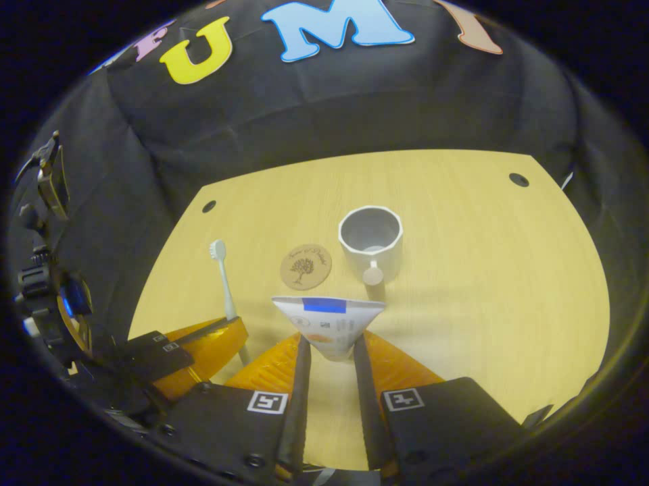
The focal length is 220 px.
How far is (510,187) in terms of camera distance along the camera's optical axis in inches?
13.43

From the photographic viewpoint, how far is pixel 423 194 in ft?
1.33

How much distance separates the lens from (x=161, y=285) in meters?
0.47

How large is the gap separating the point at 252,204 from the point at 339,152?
0.31 meters

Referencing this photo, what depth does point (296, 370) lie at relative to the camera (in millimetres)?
95

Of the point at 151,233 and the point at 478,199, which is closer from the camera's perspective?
the point at 478,199

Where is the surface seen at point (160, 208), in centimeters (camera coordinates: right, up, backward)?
(-72.9, 17.7, -75.1)

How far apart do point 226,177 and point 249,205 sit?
0.34 meters

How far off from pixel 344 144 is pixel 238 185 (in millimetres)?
372

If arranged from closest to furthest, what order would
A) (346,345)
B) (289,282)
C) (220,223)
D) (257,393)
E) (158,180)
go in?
(257,393)
(346,345)
(289,282)
(220,223)
(158,180)

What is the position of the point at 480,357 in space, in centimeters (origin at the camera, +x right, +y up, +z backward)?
(20.6, -17.1, -19.3)

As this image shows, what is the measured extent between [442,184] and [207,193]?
774 millimetres

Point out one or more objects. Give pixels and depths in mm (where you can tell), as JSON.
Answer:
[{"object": "cup", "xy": [370, 239]}, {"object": "white toothpaste tube", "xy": [330, 324], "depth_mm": 113}]

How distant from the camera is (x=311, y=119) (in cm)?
53.2

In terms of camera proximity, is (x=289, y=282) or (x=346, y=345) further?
(x=289, y=282)

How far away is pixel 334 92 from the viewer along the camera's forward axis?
0.45 metres

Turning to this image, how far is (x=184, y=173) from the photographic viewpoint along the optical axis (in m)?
0.78

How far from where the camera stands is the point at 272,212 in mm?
511
